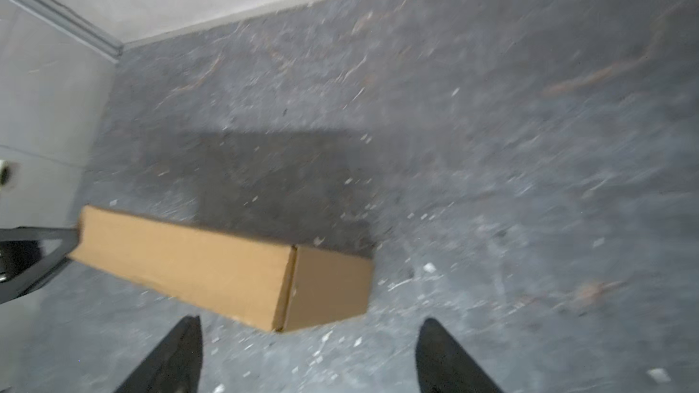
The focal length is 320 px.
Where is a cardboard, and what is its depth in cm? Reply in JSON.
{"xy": [273, 286], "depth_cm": 20.8}
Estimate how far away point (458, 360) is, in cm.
7.3
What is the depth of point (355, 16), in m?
0.454
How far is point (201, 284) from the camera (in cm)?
23.5
